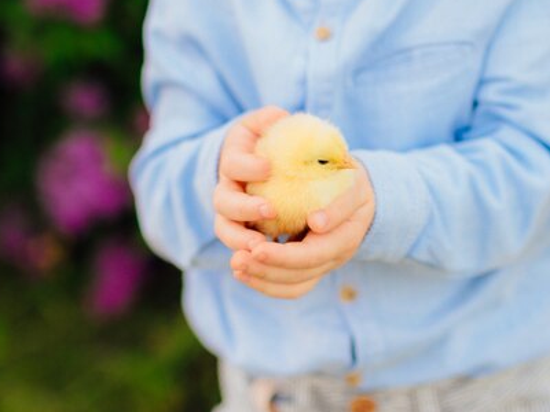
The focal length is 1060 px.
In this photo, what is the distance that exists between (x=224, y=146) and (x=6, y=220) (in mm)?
1865

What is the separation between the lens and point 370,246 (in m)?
1.00

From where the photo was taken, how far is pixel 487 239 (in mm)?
1081

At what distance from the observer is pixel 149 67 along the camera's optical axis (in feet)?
4.14

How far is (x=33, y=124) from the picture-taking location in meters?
2.67

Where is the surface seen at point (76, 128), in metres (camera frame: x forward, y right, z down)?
(2.37, -0.44, -0.17)

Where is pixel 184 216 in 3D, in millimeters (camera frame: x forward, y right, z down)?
(1158, -99, 11)

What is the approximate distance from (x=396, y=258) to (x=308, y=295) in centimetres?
16

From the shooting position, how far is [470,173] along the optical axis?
1.05 m

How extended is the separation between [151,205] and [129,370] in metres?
1.37

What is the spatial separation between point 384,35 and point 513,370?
41 centimetres

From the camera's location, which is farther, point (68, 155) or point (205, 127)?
point (68, 155)

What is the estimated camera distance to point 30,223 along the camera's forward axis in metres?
2.77

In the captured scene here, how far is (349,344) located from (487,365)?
6.3 inches

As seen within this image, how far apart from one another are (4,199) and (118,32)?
0.81 metres

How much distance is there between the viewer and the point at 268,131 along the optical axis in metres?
0.97

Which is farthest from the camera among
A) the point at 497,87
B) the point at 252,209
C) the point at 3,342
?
the point at 3,342

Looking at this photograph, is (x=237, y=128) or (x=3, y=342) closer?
(x=237, y=128)

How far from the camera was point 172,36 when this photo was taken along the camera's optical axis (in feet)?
3.98

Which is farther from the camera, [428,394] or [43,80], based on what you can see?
[43,80]

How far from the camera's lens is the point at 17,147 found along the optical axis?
2.75 meters

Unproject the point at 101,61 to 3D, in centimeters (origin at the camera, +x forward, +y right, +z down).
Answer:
(236, -39, -32)

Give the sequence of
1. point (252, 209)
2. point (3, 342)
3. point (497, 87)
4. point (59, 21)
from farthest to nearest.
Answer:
1. point (3, 342)
2. point (59, 21)
3. point (497, 87)
4. point (252, 209)
